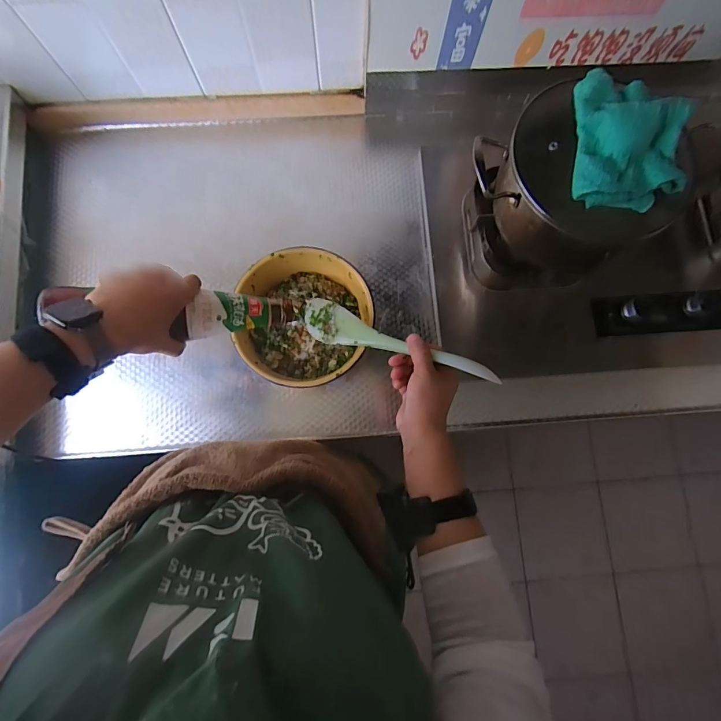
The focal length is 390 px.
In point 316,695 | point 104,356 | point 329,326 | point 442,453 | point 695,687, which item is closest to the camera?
point 316,695

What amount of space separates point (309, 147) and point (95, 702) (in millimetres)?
775

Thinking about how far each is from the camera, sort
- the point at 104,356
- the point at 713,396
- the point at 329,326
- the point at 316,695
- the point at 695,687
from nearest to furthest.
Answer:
the point at 316,695 → the point at 104,356 → the point at 329,326 → the point at 713,396 → the point at 695,687

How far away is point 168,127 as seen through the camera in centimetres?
71.3

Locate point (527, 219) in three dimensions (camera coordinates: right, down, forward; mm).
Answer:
(213, -180, 503)

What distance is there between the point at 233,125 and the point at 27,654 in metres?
0.79

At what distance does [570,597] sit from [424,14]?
61.51 inches

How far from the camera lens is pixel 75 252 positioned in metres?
0.69

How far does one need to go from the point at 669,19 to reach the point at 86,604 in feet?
3.12

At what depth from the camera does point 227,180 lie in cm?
69.8

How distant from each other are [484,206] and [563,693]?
141.3 cm

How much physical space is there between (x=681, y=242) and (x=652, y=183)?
0.36 m

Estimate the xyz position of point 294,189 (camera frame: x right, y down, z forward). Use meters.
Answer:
(-0.117, -0.306, 0.702)

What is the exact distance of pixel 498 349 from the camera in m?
0.80

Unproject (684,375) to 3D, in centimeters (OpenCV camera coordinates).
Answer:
(53.6, 2.4, 65.2)

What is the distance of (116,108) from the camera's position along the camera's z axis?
69.3 centimetres

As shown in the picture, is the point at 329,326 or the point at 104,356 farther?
the point at 329,326

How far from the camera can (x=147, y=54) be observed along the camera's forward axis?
0.61 m

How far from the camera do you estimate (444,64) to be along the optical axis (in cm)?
63.0

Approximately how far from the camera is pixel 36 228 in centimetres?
68.3

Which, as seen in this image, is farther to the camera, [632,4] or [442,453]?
[632,4]

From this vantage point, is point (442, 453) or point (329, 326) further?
point (329, 326)

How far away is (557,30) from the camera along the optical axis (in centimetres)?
58.5
